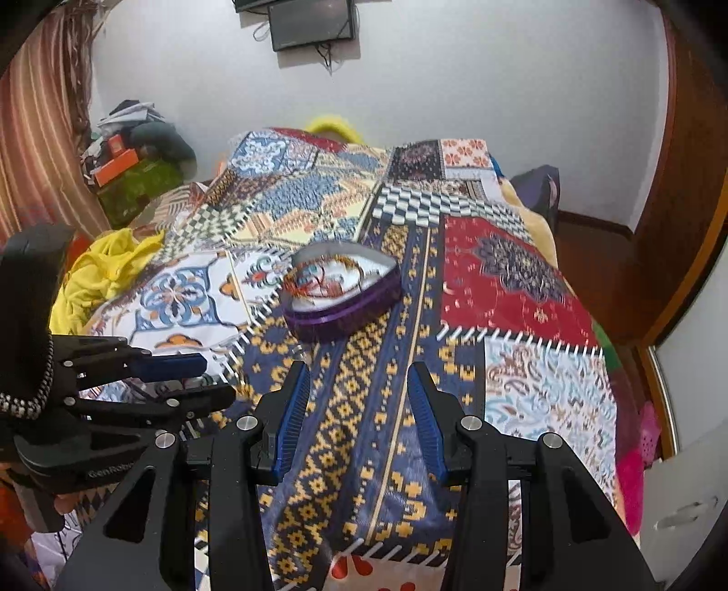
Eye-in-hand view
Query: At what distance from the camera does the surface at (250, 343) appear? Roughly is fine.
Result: 22 cm
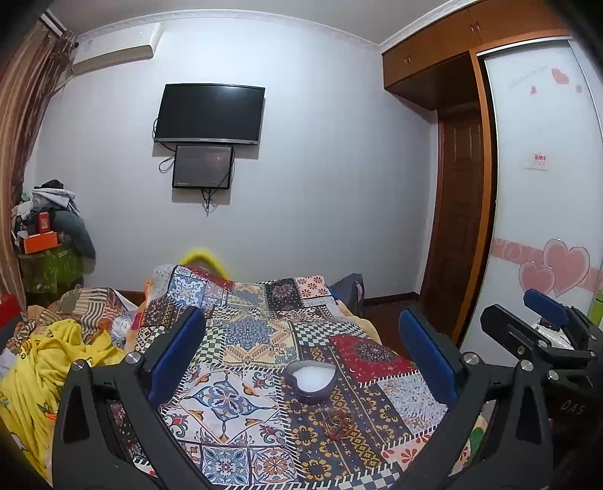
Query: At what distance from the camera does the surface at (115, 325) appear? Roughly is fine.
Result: 58 cm
